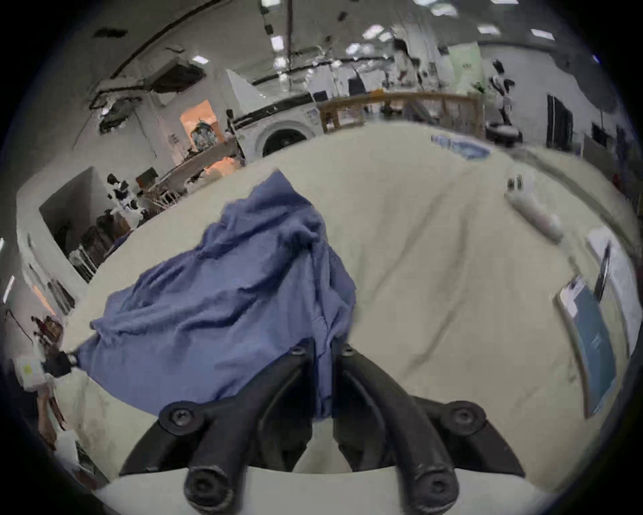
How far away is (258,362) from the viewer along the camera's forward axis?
0.113 m

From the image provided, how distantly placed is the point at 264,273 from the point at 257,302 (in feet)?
0.085

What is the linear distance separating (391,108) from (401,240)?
6572 mm

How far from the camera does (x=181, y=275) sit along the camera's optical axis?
20.7 cm

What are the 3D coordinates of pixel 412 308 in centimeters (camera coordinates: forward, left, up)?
(14.4, -7.6, -4.3)

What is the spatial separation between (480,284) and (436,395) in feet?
0.349

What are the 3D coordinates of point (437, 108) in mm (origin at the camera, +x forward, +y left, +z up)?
(2709, -2478, 3180)

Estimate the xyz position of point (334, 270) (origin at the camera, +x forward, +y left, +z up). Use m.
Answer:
(0.149, -0.010, -0.010)

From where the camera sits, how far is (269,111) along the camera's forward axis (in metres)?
0.994

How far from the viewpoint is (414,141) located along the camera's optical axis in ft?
1.501

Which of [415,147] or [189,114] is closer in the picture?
[415,147]

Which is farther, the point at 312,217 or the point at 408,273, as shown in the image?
the point at 312,217

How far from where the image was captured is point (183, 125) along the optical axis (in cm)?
398.6

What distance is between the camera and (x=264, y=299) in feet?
0.491

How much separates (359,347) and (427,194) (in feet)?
0.787

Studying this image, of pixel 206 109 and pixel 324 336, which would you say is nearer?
pixel 324 336

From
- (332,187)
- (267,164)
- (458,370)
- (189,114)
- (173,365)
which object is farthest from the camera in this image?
(189,114)

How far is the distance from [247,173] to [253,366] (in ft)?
2.325

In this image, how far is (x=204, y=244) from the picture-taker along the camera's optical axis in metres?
0.236

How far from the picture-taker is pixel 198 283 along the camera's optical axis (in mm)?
193

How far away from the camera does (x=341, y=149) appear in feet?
1.725

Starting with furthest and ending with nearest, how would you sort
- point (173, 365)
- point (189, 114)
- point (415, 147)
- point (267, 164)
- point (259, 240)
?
point (189, 114) > point (267, 164) > point (415, 147) > point (259, 240) > point (173, 365)

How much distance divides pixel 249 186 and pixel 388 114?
20.652ft
